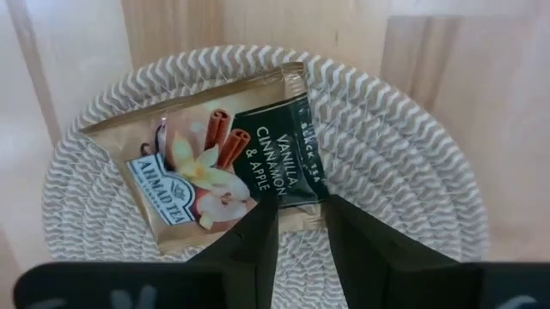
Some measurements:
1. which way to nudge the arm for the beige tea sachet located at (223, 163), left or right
left
